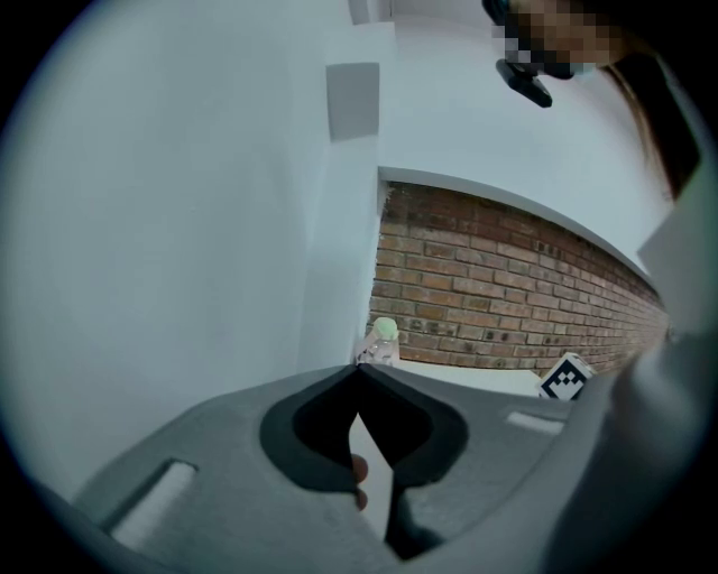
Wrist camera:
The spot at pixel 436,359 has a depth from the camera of 60.9 cm.
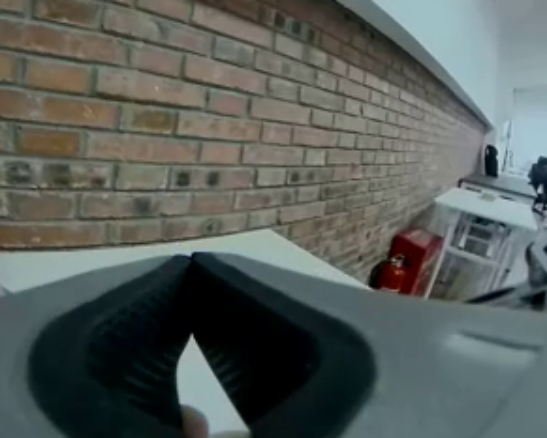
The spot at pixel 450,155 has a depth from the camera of 232.3 cm.
